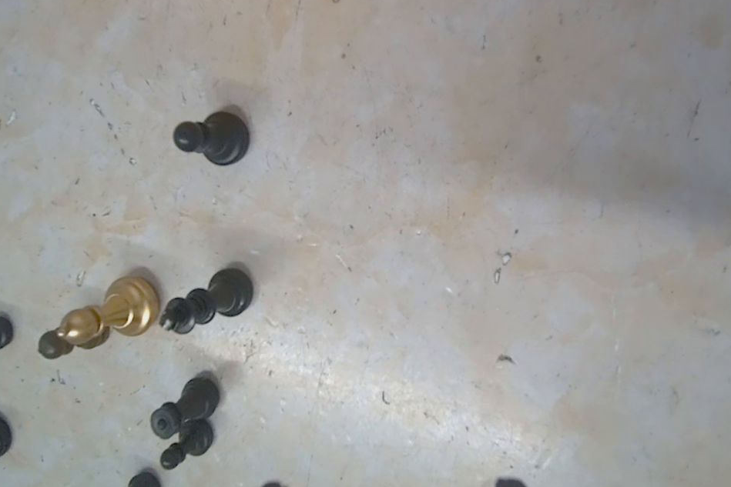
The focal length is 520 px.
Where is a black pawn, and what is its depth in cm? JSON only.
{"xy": [215, 138], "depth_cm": 20.5}
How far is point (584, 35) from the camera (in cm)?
18.4
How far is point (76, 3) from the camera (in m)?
0.235
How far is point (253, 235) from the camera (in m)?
0.223
